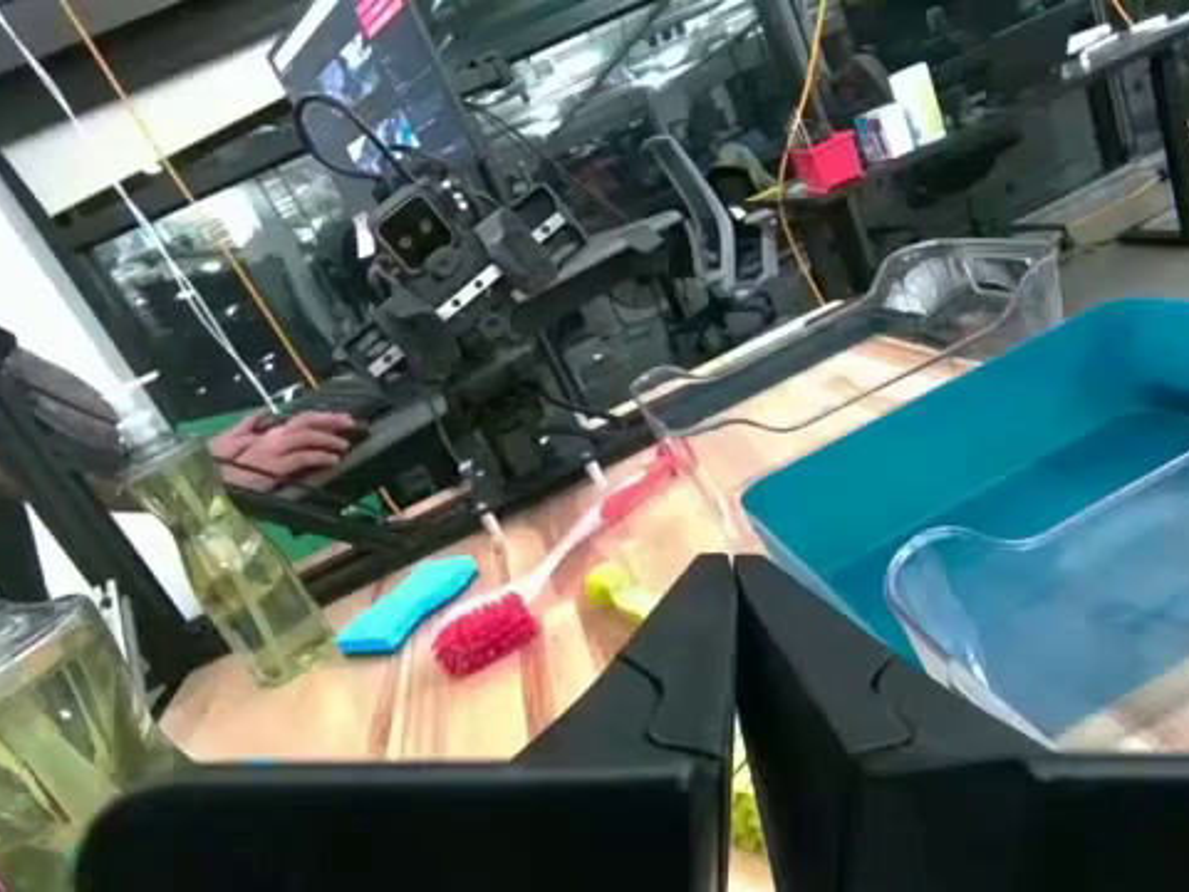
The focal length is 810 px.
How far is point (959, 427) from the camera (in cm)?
44.5
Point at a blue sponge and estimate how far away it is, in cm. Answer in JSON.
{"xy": [377, 633], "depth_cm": 60.3}
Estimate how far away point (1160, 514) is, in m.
0.271
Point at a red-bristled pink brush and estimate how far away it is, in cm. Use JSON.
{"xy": [491, 623], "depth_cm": 52.1}
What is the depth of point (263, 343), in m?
3.560
